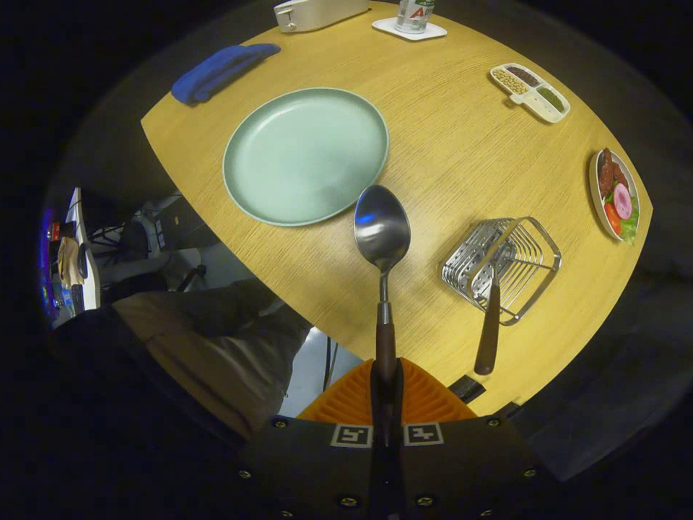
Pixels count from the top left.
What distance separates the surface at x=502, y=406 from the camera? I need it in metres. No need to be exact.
0.28 m
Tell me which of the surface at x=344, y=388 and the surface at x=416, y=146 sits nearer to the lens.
the surface at x=344, y=388
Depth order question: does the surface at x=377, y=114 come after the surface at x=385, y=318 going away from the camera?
yes
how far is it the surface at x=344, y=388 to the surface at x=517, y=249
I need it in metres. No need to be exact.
0.29 m
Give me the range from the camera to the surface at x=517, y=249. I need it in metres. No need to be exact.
0.25 m
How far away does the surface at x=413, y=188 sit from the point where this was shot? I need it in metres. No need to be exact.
0.27 m
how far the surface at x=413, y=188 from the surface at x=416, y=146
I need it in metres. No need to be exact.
0.07 m
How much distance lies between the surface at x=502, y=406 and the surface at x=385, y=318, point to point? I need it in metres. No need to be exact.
0.40 m
